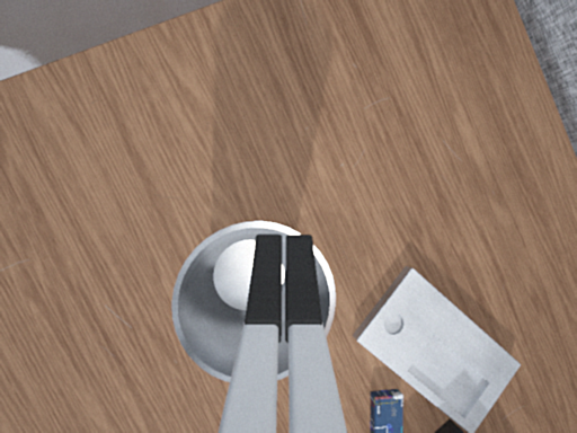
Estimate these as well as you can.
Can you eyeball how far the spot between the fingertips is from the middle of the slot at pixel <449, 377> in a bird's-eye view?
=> About 214 mm
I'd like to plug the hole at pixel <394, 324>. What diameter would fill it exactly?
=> About 18 mm
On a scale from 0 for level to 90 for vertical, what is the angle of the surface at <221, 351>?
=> About 81°
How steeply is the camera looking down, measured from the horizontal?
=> About 80°
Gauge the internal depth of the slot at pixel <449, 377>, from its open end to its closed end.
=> About 5 mm
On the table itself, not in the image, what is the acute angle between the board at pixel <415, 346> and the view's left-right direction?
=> About 40°
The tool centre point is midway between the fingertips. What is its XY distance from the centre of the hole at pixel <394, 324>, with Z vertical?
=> About 143 mm
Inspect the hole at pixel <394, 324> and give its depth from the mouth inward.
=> About 4 mm
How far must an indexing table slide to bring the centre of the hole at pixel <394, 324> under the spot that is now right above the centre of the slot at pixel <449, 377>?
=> About 71 mm
